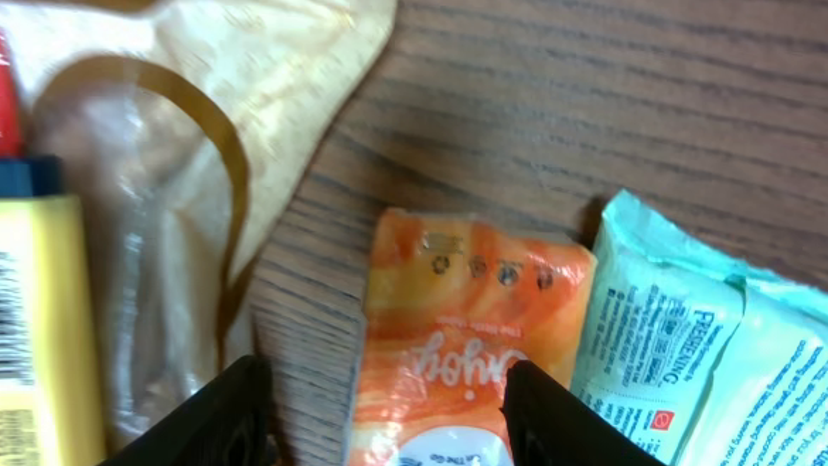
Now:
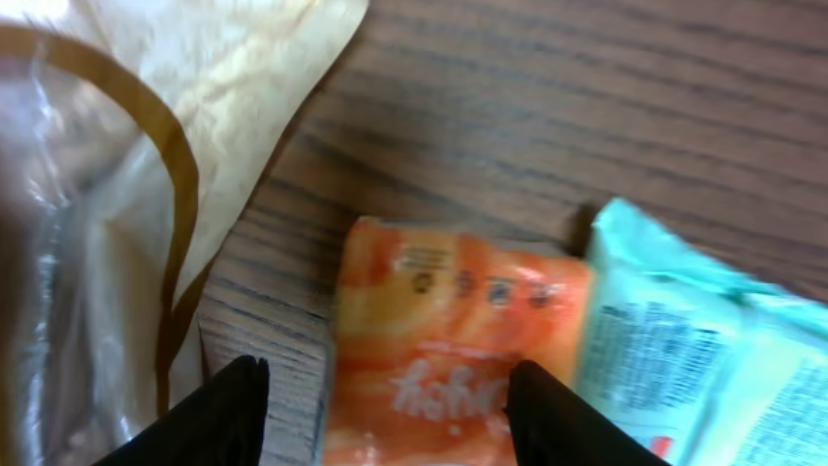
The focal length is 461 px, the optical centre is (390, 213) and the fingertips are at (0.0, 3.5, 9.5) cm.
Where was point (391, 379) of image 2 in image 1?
[413, 348]
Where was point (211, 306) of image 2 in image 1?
[261, 286]
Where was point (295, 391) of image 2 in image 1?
[332, 362]
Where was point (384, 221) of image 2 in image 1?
[408, 211]
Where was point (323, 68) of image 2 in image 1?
[356, 78]
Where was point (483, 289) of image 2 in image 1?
[494, 271]
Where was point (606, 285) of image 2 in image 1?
[610, 270]
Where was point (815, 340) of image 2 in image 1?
[815, 324]
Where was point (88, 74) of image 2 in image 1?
[165, 92]
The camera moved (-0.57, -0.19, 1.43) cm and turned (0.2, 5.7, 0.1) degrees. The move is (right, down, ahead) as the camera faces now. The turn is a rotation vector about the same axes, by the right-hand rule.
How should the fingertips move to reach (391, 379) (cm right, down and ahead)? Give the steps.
Same point in image 1: (413, 348)
Lens distortion: small
With the camera's turn undone = (413, 348) rotated by (-0.2, -5.7, -0.1) degrees = (367, 350)
Disparity in y = 350 - 379 = -29 px
Pixels from centre = 350 - 213 = 137 px
Depth = (focal length * move down - pixels from centre * move ahead) / disparity = (461 * (-0.19) - 137 * 1.43) / (-29) = (-87.59 - 195.91) / (-29) = -283.5 / (-29) = 9.8 cm
Right of the camera = (x - centre x) * depth / focal length = (391 - 390) * 9.8 / 461 = 0.0 cm
Down from the camera = (y - centre y) * depth / focal length = (379 - 213) * 9.8 / 461 = 3.5 cm
Offset = (right, down, depth) - fingertips = (0.0, 3.5, 9.8) - (0.0, 3.5, 9.5) = (0.0, 0.0, 0.3) cm
If I closed now, would that point be between the fingertips? yes
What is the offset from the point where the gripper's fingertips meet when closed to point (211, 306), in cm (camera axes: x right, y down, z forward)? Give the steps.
Same point in image 1: (261, 286)
Lens distortion: small
With the camera's turn undone = (261, 286) rotated by (-0.2, -5.7, -0.1) degrees = (210, 290)
Disparity in y = 290 - 306 = -16 px
Pixels from centre = 290 - 213 = 77 px
Depth = (focal length * move down - pixels from centre * move ahead) / disparity = (461 * (-0.19) - 77 * 1.43) / (-16) = (-87.59 - 110.11) / (-16) = -197.7 / (-16) = 12.4 cm
Right of the camera = (x - centre x) * depth / focal length = (211 - 390) * 12.4 / 461 = -4.8 cm
Down from the camera = (y - centre y) * depth / focal length = (306 - 213) * 12.4 / 461 = 2.5 cm
Offset = (right, down, depth) - fingertips = (-4.8, 2.5, 12.4) - (0.0, 3.5, 9.5) = (-4.8, -1.0, 2.9) cm
If I closed now, would that point be between the fingertips? no
